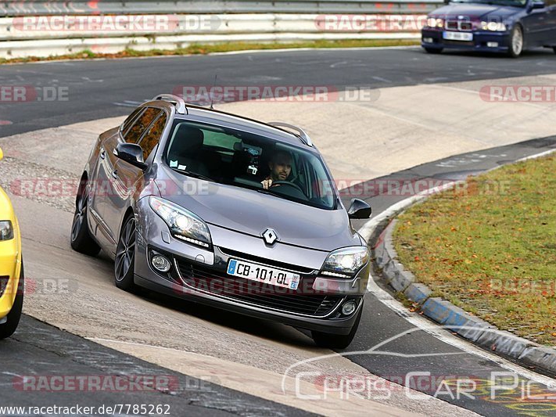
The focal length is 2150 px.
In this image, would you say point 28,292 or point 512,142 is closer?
point 28,292

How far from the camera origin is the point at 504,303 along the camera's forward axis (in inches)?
778

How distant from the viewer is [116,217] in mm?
18137

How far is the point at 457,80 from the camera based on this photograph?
47.1 metres

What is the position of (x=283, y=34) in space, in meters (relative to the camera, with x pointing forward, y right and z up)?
(57.94, 0.15, 4.69)

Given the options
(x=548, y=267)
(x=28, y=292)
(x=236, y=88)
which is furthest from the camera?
(x=236, y=88)

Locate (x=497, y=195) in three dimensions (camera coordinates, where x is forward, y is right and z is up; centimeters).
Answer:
(2977, 304, 18)

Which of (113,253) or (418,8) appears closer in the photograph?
(113,253)

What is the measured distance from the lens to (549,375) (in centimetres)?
1668

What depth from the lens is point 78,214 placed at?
21230 millimetres

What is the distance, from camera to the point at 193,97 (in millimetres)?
39121

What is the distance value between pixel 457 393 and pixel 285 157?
4291mm

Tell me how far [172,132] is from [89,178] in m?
2.63

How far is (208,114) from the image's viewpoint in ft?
64.6

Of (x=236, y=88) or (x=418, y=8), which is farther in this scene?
(x=418, y=8)

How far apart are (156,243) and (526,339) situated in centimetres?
352

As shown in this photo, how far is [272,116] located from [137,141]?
17507mm

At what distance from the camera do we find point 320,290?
53.3 ft

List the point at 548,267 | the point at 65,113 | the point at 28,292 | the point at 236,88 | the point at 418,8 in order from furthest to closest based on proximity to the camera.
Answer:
the point at 418,8 > the point at 236,88 > the point at 65,113 > the point at 548,267 > the point at 28,292

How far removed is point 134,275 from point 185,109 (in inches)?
125

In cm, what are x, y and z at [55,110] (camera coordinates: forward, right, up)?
(3446, -357, 157)

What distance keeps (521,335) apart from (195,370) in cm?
584

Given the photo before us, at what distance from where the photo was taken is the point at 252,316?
16171 millimetres
